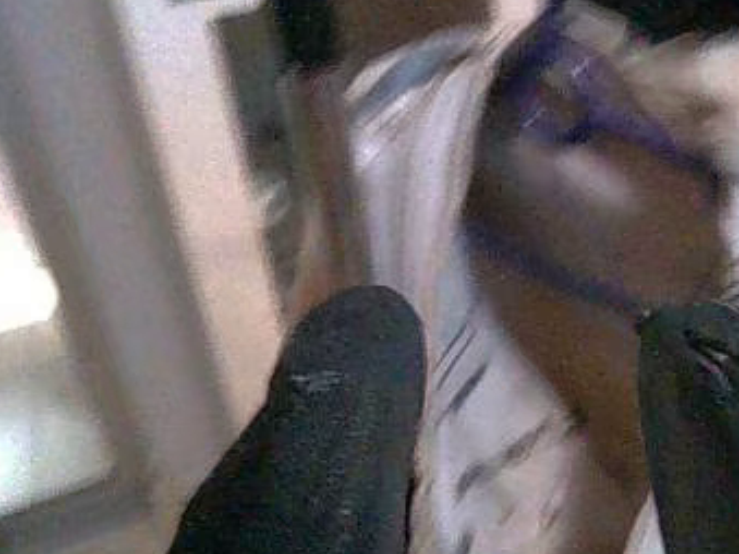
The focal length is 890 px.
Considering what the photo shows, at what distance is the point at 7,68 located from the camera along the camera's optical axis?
38.64 inches

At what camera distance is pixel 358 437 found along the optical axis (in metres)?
0.070

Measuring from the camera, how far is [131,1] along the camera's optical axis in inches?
26.08

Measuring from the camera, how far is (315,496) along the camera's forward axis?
0.211 ft

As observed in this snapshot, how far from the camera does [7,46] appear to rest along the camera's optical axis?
0.970 meters

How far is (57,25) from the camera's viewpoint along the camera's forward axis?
0.961 meters

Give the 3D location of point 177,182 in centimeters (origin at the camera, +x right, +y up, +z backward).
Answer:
(-15.3, 7.7, -73.8)

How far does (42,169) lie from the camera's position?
1.036 metres

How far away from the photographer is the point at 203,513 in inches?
2.55

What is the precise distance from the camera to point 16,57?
3.201 ft

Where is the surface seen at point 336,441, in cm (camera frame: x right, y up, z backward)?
(-0.2, -1.3, -6.9)
